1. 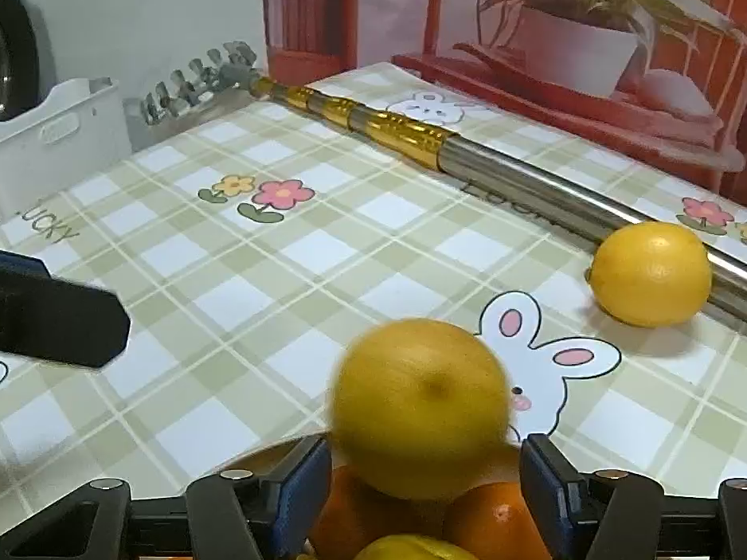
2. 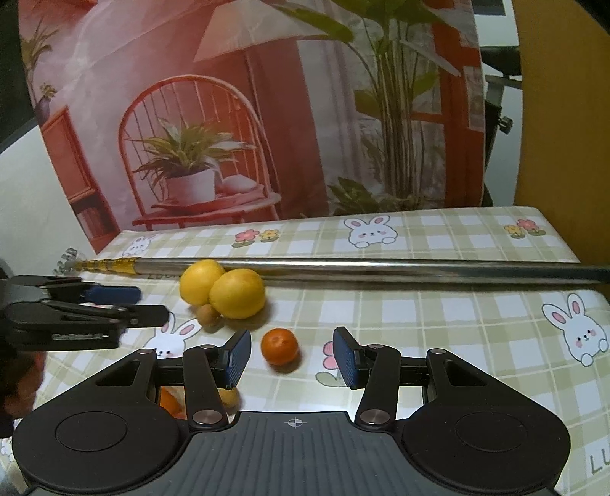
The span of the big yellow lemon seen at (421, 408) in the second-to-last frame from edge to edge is 4.6 cm.
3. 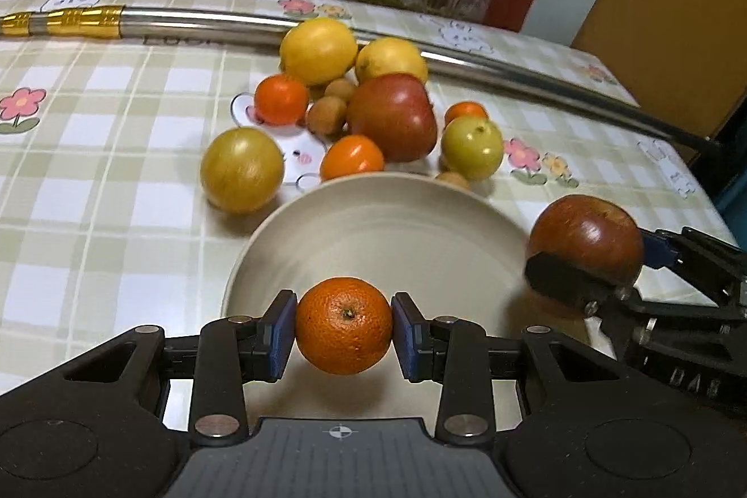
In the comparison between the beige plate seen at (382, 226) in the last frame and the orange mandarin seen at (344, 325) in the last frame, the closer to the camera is the orange mandarin.
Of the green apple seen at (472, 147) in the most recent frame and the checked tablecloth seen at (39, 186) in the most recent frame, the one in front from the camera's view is the checked tablecloth.
